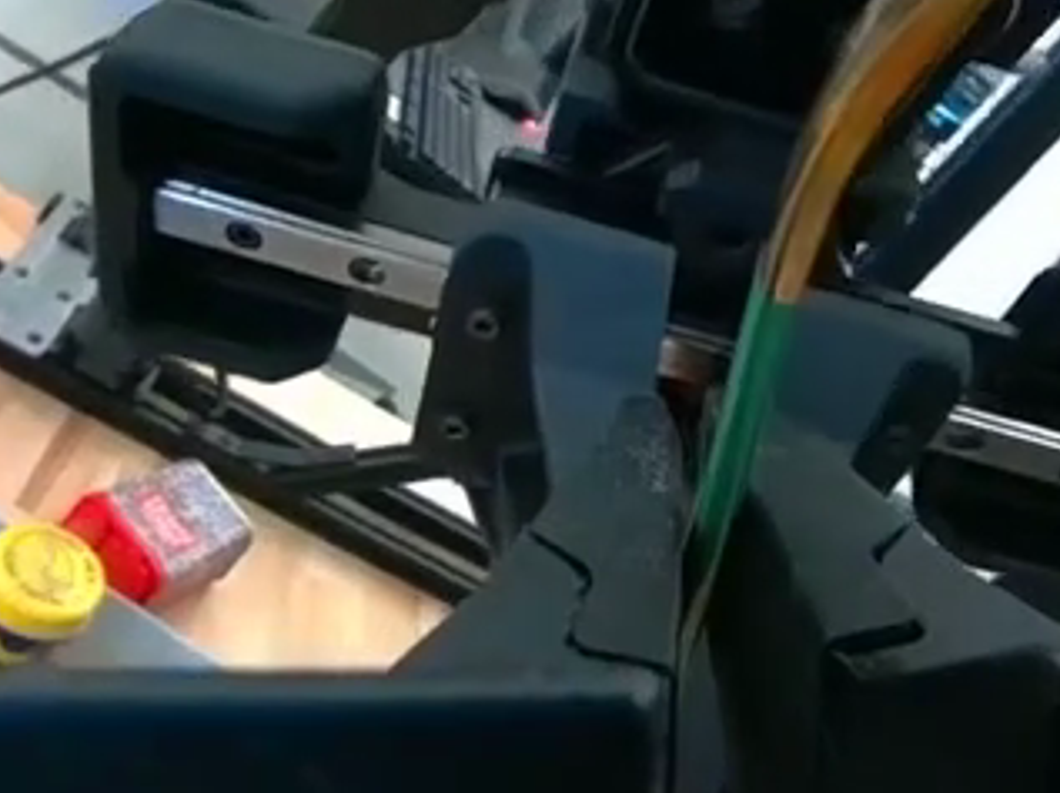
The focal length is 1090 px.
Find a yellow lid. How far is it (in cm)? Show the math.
Location: (38, 577)
Edge pixels: (8, 631), (67, 533)
Apparent size = √((67 - 8)² + (631 - 533)²) = 114 px
Physical size ≈ 4.3 cm
Distance = focal length × physical size / apparent size = 1090 × 4.3 / 114 = 41.1 cm
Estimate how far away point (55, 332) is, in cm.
67.3
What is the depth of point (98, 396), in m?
0.674
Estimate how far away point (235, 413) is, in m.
0.742
